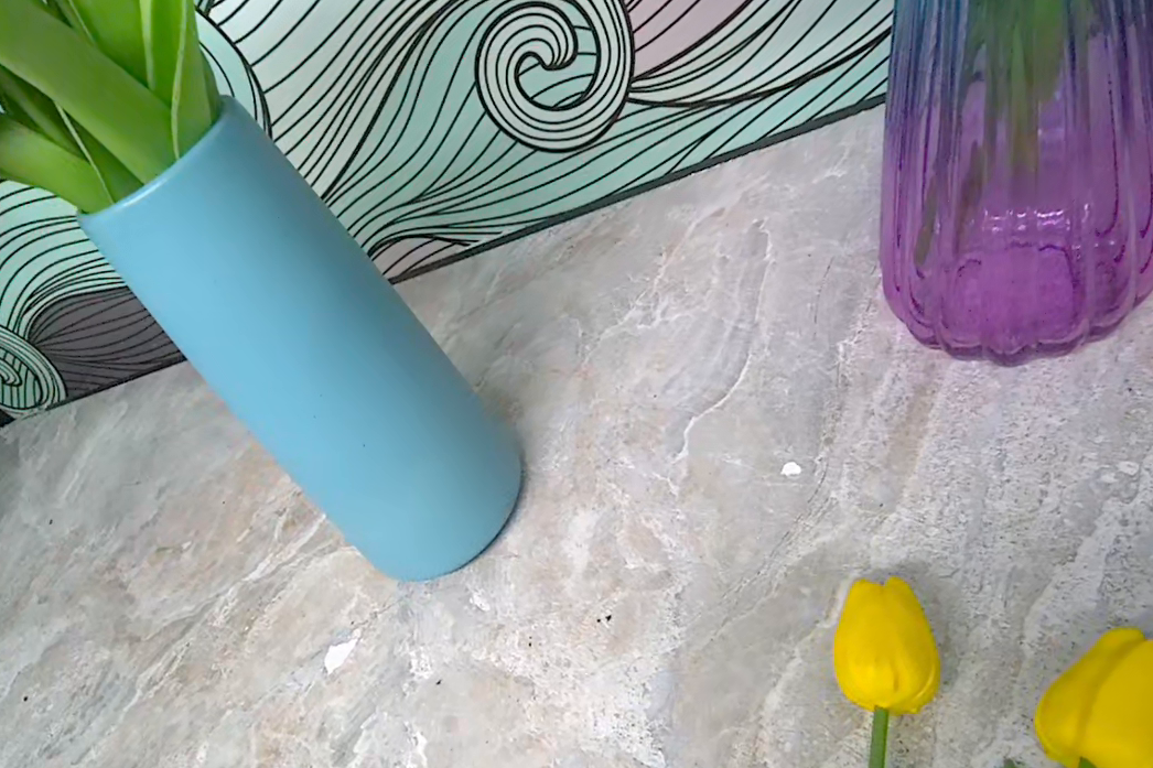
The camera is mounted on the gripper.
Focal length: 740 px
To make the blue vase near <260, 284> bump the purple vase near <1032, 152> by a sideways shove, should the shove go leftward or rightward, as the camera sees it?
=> rightward
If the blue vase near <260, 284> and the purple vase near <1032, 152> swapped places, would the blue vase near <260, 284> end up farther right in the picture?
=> yes
